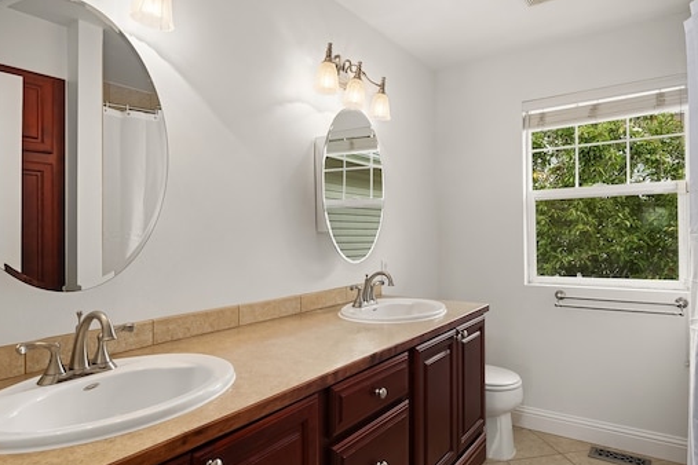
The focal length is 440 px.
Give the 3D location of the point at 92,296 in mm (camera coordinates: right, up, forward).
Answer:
(-759, -194, 1362)

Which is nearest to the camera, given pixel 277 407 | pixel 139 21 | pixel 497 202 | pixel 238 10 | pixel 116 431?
pixel 116 431

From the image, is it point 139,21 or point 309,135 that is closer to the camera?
point 139,21

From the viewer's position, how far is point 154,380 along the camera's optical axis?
120 centimetres

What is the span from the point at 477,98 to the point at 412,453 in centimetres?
238

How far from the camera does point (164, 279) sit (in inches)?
60.8

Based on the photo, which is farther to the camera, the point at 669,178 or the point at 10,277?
the point at 669,178

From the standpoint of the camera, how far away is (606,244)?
8.74 ft

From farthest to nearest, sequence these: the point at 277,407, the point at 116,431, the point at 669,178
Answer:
the point at 669,178 → the point at 277,407 → the point at 116,431

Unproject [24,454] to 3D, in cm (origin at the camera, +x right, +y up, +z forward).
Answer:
(-54, -38, 76)

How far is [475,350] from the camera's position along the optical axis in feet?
6.86

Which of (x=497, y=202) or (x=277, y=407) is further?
(x=497, y=202)

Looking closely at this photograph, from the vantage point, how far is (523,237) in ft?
9.33

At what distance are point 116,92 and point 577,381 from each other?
2.82 meters

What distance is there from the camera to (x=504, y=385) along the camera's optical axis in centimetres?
234

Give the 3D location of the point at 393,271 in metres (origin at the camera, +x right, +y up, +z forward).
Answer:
(0.28, -0.25, 2.73)

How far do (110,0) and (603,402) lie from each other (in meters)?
3.08

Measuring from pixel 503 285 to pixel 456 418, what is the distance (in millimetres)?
1251

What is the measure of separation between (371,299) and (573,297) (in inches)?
53.5

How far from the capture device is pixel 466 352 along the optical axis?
198 cm

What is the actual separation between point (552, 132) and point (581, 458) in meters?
2.01

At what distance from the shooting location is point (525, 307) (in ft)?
9.26

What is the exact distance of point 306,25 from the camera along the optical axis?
2.17 metres
